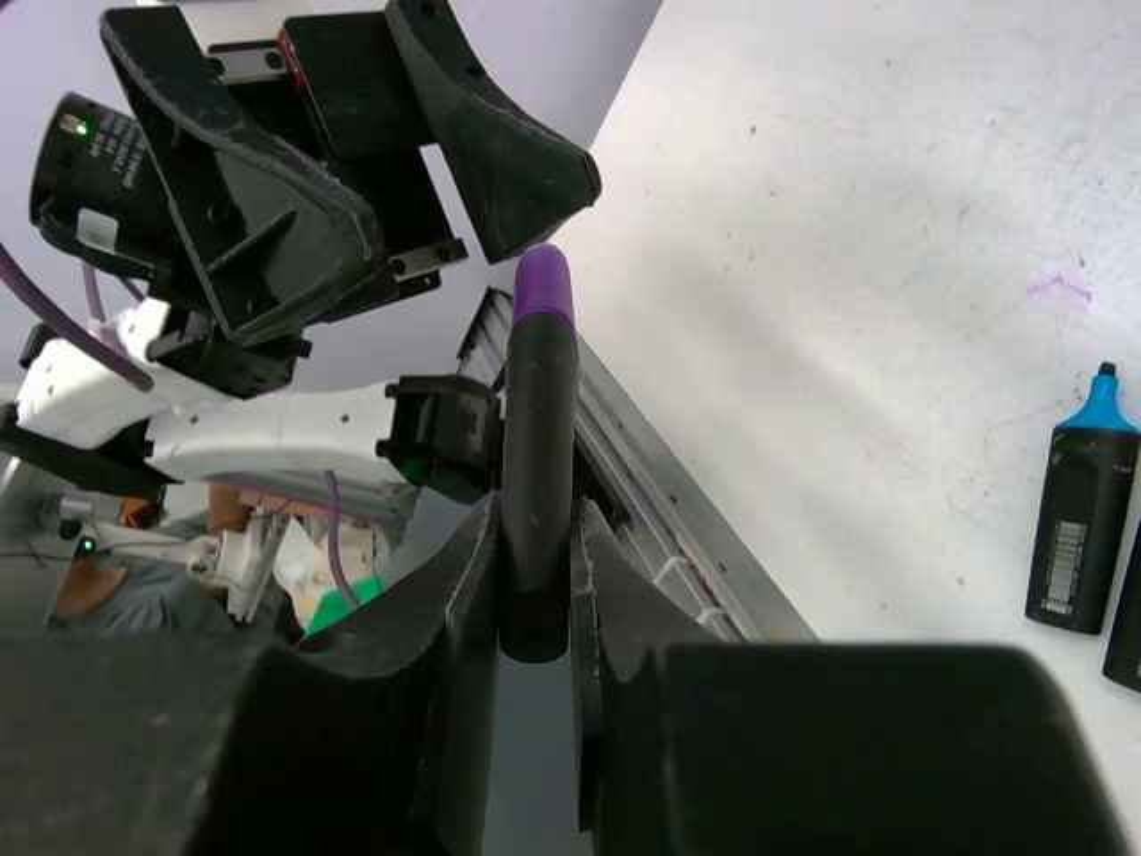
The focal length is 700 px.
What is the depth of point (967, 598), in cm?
28.8
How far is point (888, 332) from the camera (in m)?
0.354
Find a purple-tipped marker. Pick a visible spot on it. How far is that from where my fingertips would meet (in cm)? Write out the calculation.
Where the fingertips would meet: pixel (541, 516), depth: about 14.9 cm
Purple-tipped marker: pixel (544, 271), depth: about 16.9 cm
Ahead = object depth - fingertip depth = 16.9 - 14.9 = 2.0 cm
Right of the fingertips: about 0.0 cm
Down from the fingertips: about -5.7 cm
Total distance = sqrt(ahead^2 + right^2 + down^2) = sqrt(2.0^2 + 0.0^2 + (-5.7)^2) = 6.0 cm
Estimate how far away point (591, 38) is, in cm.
71.4
